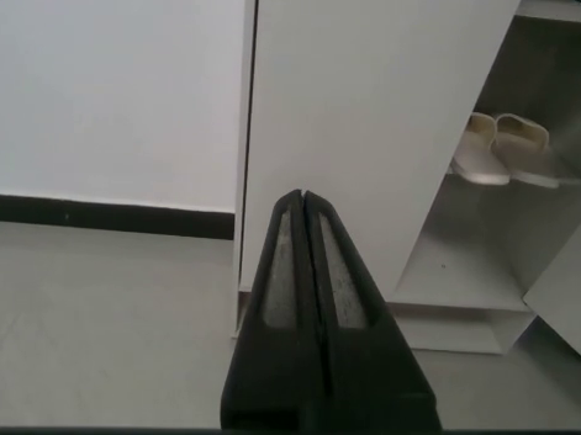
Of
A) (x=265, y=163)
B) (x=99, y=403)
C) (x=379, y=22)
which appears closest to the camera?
(x=379, y=22)

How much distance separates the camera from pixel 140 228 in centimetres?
79.0

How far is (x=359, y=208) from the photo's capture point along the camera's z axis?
47.5 cm

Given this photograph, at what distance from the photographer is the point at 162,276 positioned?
729 millimetres

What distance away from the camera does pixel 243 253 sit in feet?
1.658

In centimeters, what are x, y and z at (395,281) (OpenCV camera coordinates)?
(14.1, 8.8, 55.9)

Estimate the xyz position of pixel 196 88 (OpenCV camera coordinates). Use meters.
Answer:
(-0.149, -0.204, 0.632)

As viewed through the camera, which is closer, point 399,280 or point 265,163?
point 265,163

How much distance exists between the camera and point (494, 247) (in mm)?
711

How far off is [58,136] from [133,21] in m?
0.247

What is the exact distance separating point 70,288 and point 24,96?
0.327 m

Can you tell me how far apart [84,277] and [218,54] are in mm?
450

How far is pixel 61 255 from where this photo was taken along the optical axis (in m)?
0.733

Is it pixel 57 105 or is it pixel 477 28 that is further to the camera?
pixel 57 105

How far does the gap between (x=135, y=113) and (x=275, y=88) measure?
0.372 meters

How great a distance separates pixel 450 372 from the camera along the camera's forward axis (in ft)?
2.171

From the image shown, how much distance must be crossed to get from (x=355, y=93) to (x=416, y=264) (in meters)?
0.354

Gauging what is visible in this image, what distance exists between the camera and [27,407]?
52.0 cm

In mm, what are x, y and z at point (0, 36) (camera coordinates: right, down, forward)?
(-428, -268, 574)

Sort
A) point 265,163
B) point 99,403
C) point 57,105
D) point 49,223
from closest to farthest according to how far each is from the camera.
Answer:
point 265,163 < point 99,403 < point 57,105 < point 49,223

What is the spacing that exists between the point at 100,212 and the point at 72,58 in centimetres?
28.8

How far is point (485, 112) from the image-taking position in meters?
0.672

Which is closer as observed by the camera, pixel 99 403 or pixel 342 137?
pixel 342 137
